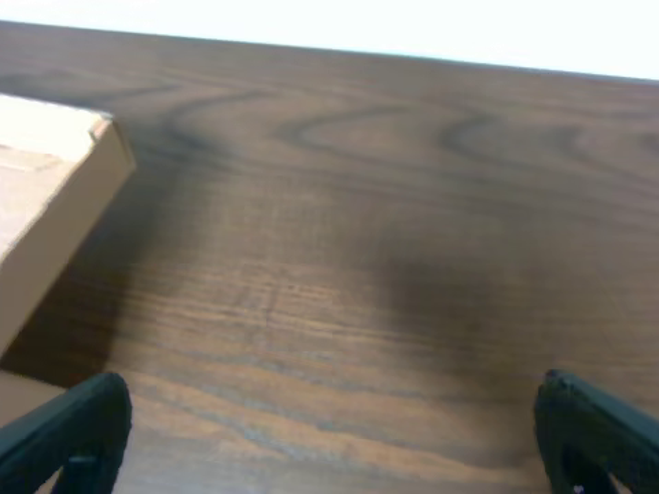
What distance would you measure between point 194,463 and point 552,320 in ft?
0.820

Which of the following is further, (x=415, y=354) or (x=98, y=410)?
(x=415, y=354)

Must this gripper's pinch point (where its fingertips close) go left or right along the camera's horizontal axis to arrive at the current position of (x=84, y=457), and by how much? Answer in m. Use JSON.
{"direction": "left", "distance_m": 0.045}

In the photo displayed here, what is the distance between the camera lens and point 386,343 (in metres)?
0.298

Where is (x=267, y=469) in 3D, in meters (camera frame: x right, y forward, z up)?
(-0.038, 0.268, -0.135)

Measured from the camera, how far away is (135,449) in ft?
0.898

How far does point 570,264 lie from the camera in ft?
1.046

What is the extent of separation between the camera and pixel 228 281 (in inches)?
12.53

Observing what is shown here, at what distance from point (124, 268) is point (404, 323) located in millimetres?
205

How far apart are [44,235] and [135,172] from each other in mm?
158

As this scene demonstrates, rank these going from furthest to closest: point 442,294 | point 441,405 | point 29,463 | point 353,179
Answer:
1. point 353,179
2. point 442,294
3. point 441,405
4. point 29,463

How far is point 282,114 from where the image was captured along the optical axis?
0.382 metres

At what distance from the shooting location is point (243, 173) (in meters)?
0.357

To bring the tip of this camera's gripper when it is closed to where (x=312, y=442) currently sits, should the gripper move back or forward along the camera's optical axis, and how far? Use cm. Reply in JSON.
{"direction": "forward", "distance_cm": 17.9}

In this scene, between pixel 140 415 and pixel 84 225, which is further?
pixel 140 415

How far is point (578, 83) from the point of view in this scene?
38.9 cm

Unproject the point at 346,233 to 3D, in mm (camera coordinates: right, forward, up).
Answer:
(13, 333, 10)

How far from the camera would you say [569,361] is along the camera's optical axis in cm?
29.0

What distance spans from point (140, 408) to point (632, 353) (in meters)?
0.322

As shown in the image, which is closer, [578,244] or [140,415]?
[140,415]

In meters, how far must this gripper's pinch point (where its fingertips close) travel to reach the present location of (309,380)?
0.201

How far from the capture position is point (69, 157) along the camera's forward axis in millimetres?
267

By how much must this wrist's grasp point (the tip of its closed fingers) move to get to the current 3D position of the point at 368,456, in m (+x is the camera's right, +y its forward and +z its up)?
(0.024, 0.175, -0.092)

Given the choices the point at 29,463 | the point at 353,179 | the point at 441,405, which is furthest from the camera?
the point at 353,179

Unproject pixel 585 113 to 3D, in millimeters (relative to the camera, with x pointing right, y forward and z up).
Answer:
(217, 375, 113)

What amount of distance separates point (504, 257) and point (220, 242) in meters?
0.208

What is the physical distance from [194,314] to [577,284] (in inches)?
10.59
